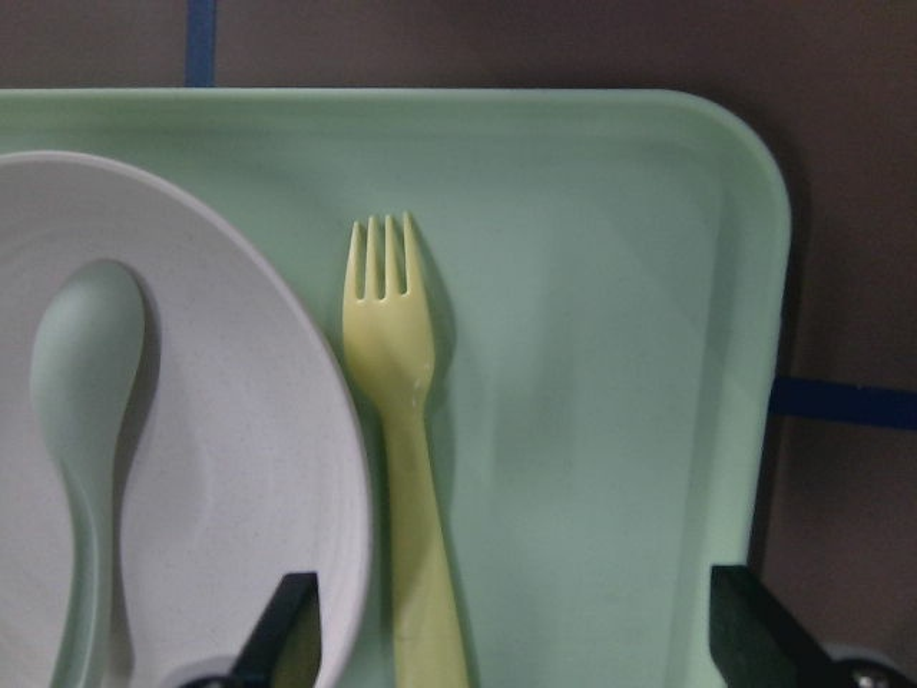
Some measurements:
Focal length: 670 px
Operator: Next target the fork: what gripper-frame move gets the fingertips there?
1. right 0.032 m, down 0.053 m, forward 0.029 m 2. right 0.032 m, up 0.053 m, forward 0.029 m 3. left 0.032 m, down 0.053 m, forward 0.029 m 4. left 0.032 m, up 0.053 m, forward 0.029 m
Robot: 4
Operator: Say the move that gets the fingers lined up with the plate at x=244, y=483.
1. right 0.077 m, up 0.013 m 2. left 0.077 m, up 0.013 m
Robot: 2
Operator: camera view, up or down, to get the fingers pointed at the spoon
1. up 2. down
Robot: 1
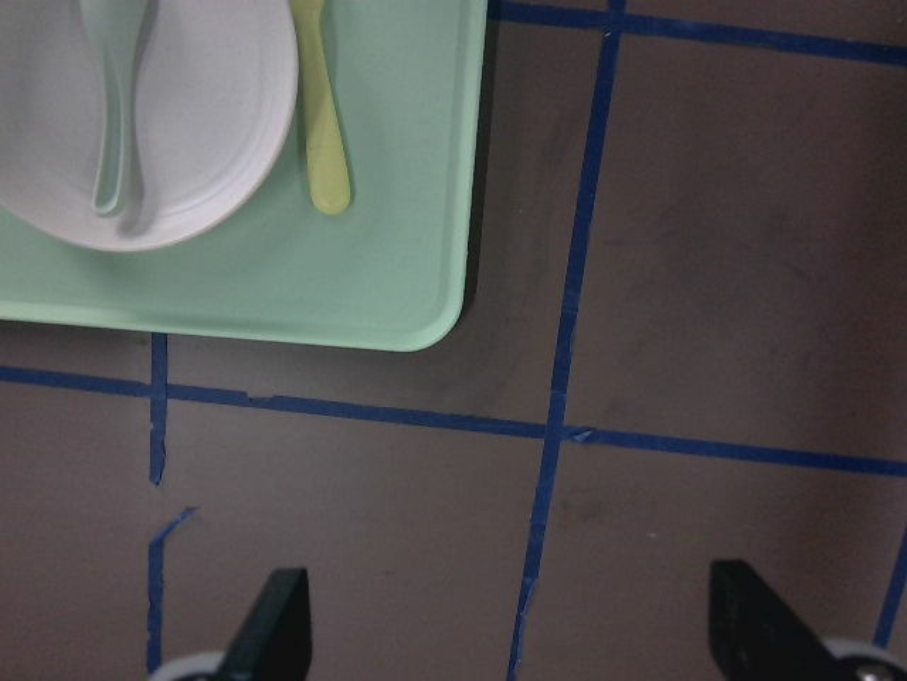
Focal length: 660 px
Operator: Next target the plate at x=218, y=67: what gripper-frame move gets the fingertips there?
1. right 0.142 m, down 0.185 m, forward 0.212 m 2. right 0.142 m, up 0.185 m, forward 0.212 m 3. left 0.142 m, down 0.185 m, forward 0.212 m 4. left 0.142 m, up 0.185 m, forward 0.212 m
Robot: 4
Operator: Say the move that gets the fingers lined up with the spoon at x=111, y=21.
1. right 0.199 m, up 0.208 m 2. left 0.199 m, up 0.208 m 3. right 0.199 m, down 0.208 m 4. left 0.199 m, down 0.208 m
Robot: 2
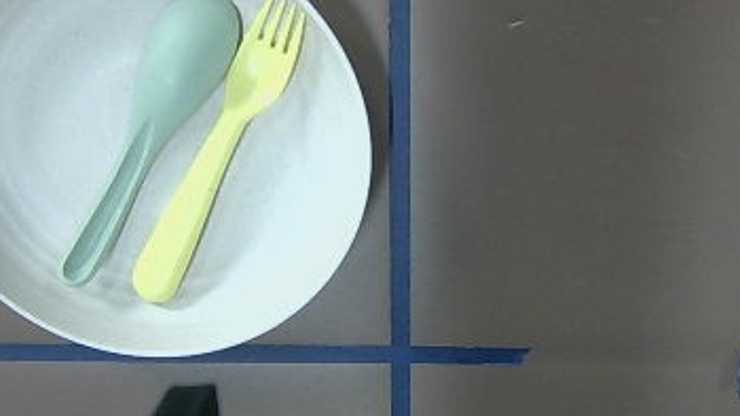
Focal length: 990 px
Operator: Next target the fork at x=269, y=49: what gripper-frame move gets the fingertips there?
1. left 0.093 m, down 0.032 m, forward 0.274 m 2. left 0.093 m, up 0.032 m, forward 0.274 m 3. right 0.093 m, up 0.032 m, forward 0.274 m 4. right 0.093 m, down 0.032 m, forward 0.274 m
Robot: 2
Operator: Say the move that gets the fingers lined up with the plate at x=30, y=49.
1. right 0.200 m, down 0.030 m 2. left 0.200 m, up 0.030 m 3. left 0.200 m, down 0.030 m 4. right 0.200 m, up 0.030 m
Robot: 2
